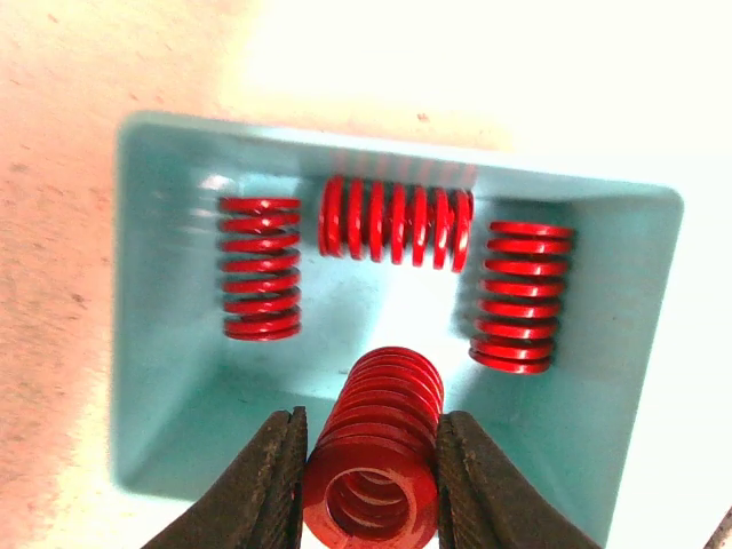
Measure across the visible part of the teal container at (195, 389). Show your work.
True size ≈ 14.3 cm
Opposite edges: (115, 299), (647, 362)
Apparent size = sqrt((647 - 115)^2 + (362 - 299)^2) = 536 px
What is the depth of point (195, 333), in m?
0.164
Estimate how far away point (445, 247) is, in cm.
15.0
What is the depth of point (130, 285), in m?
0.123
